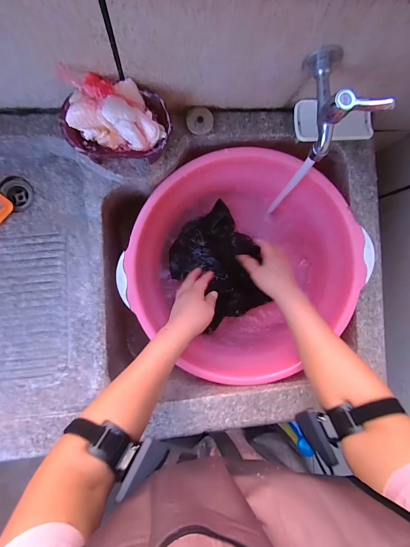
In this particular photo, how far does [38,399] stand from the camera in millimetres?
467

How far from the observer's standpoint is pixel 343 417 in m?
0.357

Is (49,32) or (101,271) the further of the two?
(101,271)

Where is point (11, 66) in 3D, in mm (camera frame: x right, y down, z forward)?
(-250, -268, 357)

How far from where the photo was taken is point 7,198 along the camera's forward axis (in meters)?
0.537

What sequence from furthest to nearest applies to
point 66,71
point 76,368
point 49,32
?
point 76,368
point 66,71
point 49,32

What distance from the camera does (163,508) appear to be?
192 mm

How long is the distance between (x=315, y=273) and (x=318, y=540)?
0.490m

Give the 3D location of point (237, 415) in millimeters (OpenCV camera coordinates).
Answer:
(58, 253, 494)

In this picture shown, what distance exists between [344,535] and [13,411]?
0.496 metres

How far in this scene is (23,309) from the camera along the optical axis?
0.500m

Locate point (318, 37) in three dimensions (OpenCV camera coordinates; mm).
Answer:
(140, -292, 341)

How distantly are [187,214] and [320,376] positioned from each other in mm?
415

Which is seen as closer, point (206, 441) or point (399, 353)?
point (206, 441)

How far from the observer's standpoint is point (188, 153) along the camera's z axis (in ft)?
1.682

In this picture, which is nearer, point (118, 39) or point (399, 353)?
point (118, 39)

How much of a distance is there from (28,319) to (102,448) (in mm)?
301

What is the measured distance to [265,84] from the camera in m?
0.422

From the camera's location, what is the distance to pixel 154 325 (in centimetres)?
52.8

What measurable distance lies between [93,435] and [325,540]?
0.789 feet

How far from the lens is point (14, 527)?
0.799 ft

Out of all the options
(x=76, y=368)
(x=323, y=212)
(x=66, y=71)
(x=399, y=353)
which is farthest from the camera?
(x=399, y=353)

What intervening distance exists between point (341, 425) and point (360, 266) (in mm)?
276
